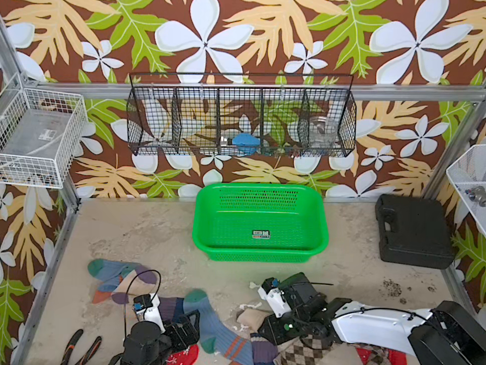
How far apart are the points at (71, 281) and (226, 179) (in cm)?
56.1
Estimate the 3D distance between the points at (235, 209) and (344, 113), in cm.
43.0
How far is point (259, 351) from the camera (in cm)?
89.6
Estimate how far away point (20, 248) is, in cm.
97.2
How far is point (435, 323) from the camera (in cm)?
52.7
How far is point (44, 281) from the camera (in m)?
1.083
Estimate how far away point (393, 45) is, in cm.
87.4
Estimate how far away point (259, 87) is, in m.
0.924
